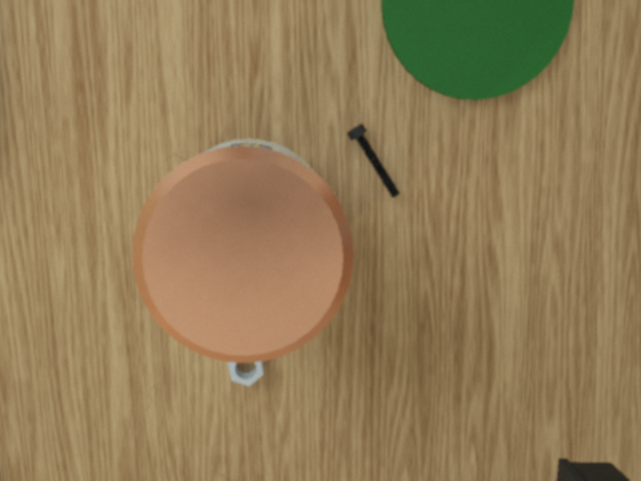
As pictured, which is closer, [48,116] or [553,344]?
[48,116]

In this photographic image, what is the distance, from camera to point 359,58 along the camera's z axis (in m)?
0.324

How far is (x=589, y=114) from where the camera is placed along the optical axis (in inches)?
13.28

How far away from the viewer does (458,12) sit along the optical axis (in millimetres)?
320

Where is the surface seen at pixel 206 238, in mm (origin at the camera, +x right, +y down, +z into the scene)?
(-37, -1, 222)

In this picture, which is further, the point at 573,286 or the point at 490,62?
the point at 573,286

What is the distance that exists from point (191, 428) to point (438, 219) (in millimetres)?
164

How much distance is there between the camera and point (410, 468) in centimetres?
36.2

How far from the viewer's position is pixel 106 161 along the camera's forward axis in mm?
323

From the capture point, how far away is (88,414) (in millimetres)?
343

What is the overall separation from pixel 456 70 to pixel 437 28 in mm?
21

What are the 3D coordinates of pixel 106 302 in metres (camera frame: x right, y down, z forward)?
(-0.106, 0.031, 0.334)

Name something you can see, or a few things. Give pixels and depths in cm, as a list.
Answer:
- can (243,253): 22.4 cm
- coaster (476,42): 32.3 cm
- bolt (373,158): 32.7 cm
- nut (246,377): 34.0 cm

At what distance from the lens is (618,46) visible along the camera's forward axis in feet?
1.092

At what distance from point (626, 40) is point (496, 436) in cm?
20.7

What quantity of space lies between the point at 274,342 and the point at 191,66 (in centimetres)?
15.2

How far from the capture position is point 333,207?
0.225 meters
